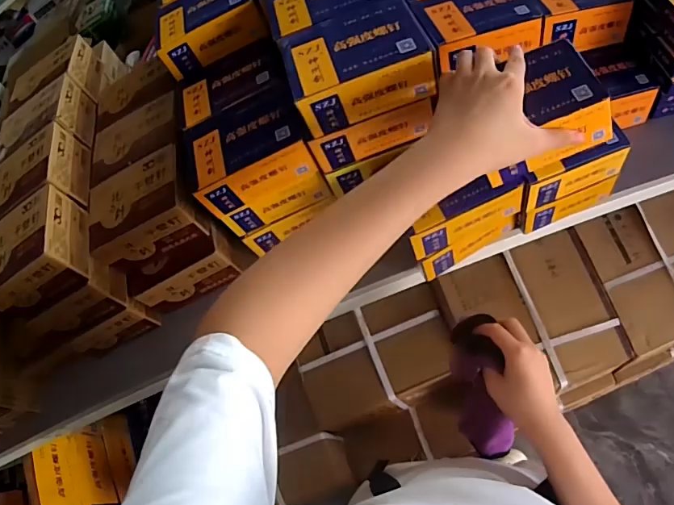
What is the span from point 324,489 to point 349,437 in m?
0.122

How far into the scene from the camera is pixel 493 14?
1.688 feet

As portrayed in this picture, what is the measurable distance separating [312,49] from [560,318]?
59.7 centimetres

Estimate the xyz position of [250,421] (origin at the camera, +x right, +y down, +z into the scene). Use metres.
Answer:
(-0.061, 0.108, 0.311)

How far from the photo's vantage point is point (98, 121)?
636mm

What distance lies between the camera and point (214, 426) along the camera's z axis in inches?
11.13

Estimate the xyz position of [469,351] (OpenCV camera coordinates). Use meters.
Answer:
(0.147, 0.110, 0.531)

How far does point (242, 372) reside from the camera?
326mm

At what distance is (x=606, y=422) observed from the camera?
138.7 cm

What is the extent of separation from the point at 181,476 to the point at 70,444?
129.7cm

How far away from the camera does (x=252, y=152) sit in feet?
1.612

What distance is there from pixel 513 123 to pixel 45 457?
138.0cm

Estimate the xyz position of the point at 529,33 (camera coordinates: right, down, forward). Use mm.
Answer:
(208, -266, 512)

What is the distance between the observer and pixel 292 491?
0.819 meters

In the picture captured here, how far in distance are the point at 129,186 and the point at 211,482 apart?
0.410 meters

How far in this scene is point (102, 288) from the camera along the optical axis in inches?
21.44

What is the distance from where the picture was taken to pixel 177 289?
2.029 feet
